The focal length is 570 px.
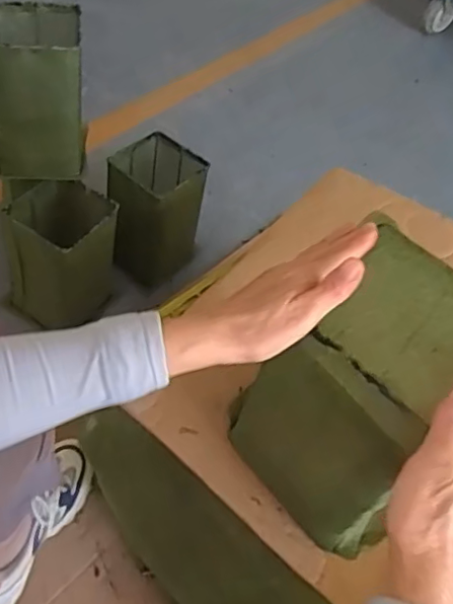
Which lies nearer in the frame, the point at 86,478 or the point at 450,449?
the point at 450,449

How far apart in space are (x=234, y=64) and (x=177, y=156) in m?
0.718

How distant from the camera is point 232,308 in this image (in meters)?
0.418

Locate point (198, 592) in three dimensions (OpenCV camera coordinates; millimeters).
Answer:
(-39, 342, 758)

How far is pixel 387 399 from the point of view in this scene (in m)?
0.417

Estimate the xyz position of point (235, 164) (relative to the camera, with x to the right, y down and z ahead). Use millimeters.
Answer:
(23, -339, 1385)

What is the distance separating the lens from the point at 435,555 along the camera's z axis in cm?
35.9

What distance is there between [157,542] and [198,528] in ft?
0.350

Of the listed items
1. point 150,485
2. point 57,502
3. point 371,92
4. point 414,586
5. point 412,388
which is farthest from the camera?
point 371,92

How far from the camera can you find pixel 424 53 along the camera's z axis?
190.6 cm

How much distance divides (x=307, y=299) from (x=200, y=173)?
2.174 feet

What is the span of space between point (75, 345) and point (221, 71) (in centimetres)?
137.9

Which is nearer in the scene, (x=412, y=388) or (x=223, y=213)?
(x=412, y=388)

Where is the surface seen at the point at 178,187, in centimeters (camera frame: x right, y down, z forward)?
(-8.1, -19.4, 95.3)

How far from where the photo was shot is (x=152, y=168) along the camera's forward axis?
1049mm

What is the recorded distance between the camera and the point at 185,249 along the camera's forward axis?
111.3 centimetres

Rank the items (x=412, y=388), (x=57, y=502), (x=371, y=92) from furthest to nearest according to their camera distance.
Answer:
(x=371, y=92), (x=57, y=502), (x=412, y=388)

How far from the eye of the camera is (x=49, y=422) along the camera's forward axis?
40.7 centimetres

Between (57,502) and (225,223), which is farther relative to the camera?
(225,223)

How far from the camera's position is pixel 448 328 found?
456mm

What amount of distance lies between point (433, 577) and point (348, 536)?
0.243 meters

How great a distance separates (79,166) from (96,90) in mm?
657

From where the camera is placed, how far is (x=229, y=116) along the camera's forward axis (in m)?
1.459
